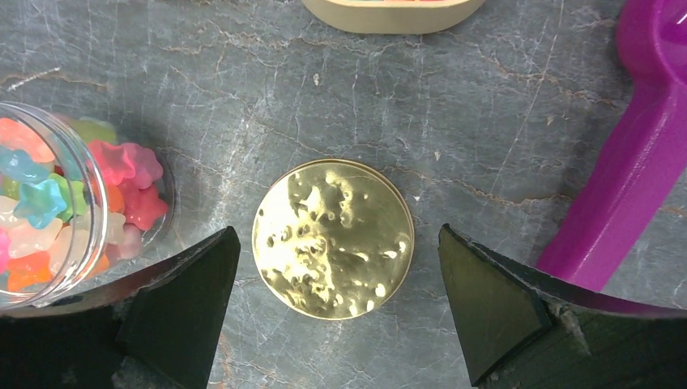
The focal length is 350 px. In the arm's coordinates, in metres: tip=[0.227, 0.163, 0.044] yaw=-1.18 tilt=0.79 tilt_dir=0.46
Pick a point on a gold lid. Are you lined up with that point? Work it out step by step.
Gold lid: pixel (332, 226)
Spot straight below the gripper: (342, 223)
Error right in the picture ~ -0.005 m
Error up in the picture ~ -0.001 m
Picture right, in the arm's axes = (cos(yaw), sin(yaw)) = (cos(-1.18), sin(-1.18)) = (0.381, -0.925)
Picture up, in the arm's axes = (-sin(yaw), cos(yaw)) = (0.925, 0.381)
Move = error right * picture right + error up * picture up = -0.005 * (0.381, -0.925) + (-0.001) * (0.925, 0.381) = (-0.003, 0.004) m
New position = tip + move = (0.227, 0.163) + (-0.003, 0.004) = (0.224, 0.167) m
Length of the move = sqrt((-0.003)**2 + 0.004**2) = 0.005 m
Lined up (within 0.02 m)? 0.005 < 0.02, so yes
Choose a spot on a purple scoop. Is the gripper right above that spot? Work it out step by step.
Purple scoop: pixel (642, 157)
Spot straight below the gripper: (342, 223)
Error right in the picture ~ 0.120 m
Error up in the picture ~ 0.033 m
Picture right, in the arm's axes = (cos(yaw), sin(yaw)) = (cos(-1.18), sin(-1.18)) = (0.381, -0.925)
Picture up, in the arm's axes = (-sin(yaw), cos(yaw)) = (0.925, 0.381)
Move = error right * picture right + error up * picture up = 0.120 * (0.381, -0.925) + 0.033 * (0.925, 0.381) = (0.076, -0.098) m
New position = tip + move = (0.227, 0.163) + (0.076, -0.098) = (0.303, 0.065) m
Length of the move = sqrt(0.076**2 + (-0.098)**2) = 0.124 m
Lined up (within 0.02 m)? 0.124 >= 0.02, so no
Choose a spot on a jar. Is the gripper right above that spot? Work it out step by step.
Jar: pixel (87, 194)
Spot straight below the gripper: (342, 223)
Error right in the picture ~ -0.101 m
Error up in the picture ~ 0.018 m
Picture right, in the arm's axes = (cos(yaw), sin(yaw)) = (cos(-1.18), sin(-1.18)) = (0.381, -0.925)
Picture up, in the arm's axes = (-sin(yaw), cos(yaw)) = (0.925, 0.381)
Move = error right * picture right + error up * picture up = -0.101 * (0.381, -0.925) + 0.018 * (0.925, 0.381) = (-0.022, 0.100) m
New position = tip + move = (0.227, 0.163) + (-0.022, 0.100) = (0.205, 0.263) m
Length of the move = sqrt((-0.022)**2 + 0.100**2) = 0.102 m
Lined up (within 0.02 m)? 0.102 >= 0.02, so no
